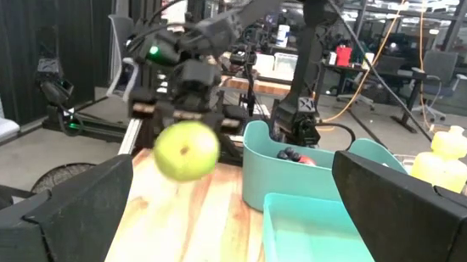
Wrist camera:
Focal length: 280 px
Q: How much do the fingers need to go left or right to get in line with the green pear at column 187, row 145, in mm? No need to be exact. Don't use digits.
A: Forty-two millimetres left.
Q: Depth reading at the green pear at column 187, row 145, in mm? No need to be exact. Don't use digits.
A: Three hundred thirty-four millimetres.
